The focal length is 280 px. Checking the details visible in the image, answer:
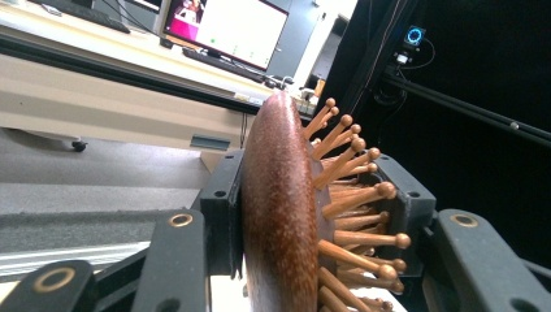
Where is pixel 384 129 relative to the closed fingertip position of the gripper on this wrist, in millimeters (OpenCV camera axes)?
(538, -137, 1306)

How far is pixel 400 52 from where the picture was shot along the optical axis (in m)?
1.30

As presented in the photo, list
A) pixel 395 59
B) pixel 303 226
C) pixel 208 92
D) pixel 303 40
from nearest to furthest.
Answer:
pixel 303 226, pixel 208 92, pixel 395 59, pixel 303 40

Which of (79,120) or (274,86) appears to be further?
(274,86)

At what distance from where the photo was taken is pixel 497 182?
40.32 inches

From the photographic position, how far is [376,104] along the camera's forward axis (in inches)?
54.93

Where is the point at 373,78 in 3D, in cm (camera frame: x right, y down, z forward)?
(46.0, -35.8, 131.2)

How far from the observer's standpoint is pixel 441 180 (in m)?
1.18

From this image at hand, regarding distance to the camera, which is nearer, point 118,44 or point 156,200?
point 118,44

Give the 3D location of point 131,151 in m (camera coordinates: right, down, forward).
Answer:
(-0.912, -0.023, 1.782)

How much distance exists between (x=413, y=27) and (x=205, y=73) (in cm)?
95.0

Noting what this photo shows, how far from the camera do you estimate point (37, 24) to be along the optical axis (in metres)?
0.87

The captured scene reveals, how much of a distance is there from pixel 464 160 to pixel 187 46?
138.8cm

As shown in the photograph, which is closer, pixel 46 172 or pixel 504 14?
pixel 504 14

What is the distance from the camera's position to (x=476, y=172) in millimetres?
1079

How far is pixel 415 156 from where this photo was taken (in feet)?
4.20

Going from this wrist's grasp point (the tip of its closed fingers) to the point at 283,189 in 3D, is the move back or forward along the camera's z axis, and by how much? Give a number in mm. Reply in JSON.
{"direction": "back", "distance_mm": 43}

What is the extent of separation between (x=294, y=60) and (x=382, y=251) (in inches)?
201.74

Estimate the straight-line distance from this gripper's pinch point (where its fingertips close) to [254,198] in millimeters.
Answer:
42

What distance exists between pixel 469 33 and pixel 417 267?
138.3cm

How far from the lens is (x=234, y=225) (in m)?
0.08

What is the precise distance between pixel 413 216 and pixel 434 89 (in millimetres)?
1348

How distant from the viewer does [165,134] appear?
4.312ft

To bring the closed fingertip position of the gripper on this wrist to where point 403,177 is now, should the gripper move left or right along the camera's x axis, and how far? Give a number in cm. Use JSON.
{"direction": "right", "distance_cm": 3.0}

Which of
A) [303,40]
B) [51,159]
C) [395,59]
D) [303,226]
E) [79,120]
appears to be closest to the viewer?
[303,226]

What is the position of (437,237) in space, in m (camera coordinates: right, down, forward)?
(0.041, 0.021, 0.071)

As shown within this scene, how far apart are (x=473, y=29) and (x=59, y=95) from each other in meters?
1.61
